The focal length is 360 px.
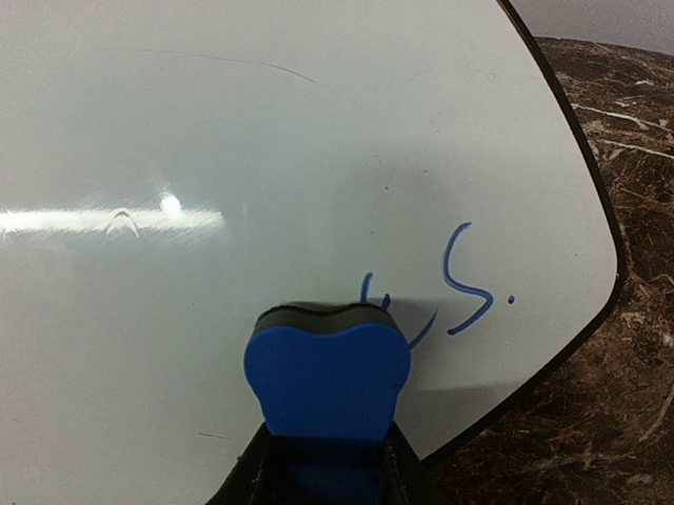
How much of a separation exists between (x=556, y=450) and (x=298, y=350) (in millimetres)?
131

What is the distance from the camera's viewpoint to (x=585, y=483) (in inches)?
4.16

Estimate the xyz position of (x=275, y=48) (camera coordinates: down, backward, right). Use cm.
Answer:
(-6.1, -9.5, -1.6)

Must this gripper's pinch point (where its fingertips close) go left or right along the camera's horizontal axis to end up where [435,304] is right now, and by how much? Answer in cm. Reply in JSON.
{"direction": "right", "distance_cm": 3.3}

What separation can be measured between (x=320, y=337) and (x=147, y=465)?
8.7 cm

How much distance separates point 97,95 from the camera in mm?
89

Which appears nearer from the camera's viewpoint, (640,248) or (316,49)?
(316,49)

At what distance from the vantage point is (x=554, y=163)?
4.35 inches

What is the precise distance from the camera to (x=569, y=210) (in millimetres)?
113

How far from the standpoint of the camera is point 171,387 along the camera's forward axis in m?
0.100

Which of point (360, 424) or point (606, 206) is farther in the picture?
point (606, 206)

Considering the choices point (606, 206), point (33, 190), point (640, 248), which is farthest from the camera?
point (640, 248)

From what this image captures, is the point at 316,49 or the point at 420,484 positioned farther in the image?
the point at 316,49

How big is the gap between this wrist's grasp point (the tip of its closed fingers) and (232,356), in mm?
37

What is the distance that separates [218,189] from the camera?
0.097 meters

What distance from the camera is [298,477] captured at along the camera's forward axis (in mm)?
83

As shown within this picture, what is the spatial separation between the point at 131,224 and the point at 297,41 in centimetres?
7.3

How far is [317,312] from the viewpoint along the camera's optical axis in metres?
0.095

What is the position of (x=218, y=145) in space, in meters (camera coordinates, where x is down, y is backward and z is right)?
(-0.030, -0.096, -0.031)

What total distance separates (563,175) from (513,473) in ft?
0.406

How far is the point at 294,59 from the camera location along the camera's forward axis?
9.6 cm

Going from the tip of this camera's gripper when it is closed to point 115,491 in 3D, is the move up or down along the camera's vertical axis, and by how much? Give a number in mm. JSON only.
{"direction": "down", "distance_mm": 40}

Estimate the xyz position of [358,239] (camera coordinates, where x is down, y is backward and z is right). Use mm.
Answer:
(-4, -103, 9)

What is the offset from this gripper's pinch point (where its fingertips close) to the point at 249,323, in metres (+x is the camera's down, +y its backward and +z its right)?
(-0.032, -0.008, -0.023)

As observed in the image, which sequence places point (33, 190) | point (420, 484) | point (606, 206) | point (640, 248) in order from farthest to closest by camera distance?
point (640, 248), point (606, 206), point (33, 190), point (420, 484)

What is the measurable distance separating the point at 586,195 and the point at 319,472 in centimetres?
13.3

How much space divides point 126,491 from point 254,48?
6.33 inches
